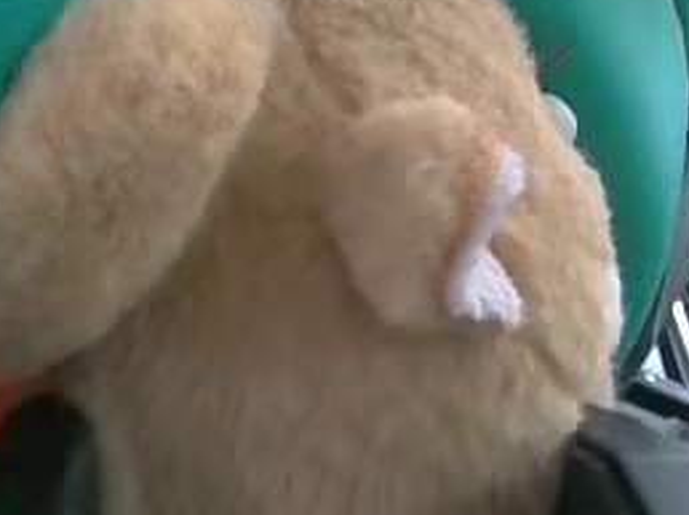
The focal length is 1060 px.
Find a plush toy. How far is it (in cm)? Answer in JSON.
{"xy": [292, 422], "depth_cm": 8.6}
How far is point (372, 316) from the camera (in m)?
0.086
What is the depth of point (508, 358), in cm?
8.7
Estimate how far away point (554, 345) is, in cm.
8.9
